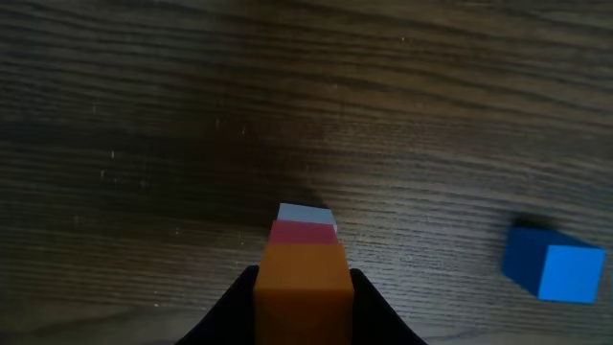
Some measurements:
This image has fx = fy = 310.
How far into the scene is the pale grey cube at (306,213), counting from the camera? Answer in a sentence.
That's 146mm.
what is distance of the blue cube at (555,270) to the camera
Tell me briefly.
136mm, roughly.
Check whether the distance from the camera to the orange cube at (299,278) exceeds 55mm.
yes
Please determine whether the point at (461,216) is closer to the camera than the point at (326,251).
no
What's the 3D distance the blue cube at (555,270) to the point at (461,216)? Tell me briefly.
roughly 43mm
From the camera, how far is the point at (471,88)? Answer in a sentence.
I'd estimate 152mm.
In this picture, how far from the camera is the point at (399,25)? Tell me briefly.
About 148mm.
